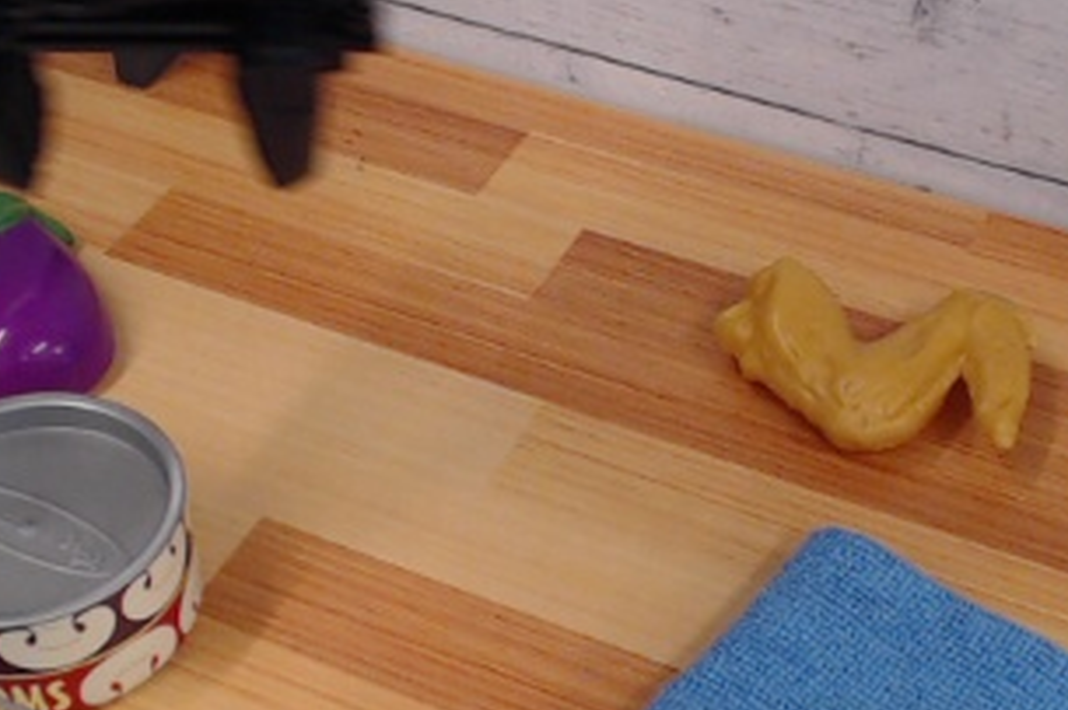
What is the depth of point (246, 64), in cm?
38.2
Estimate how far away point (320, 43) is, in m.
0.392
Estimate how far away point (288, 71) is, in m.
0.384
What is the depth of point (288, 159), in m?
0.415
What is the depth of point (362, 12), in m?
0.385
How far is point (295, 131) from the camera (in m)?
0.404
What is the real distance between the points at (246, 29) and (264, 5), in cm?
0.7
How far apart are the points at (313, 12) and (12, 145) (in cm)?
7.5
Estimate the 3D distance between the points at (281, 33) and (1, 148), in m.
0.069
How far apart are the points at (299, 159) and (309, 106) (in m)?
0.022
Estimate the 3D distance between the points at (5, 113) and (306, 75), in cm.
6.8
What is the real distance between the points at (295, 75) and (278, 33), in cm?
0.9
